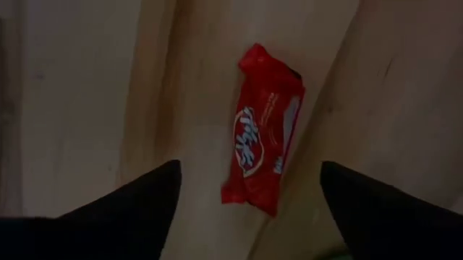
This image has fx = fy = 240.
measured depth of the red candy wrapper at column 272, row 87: 10 centimeters
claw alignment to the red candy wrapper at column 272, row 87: right by 1 centimeter, up by 4 centimeters
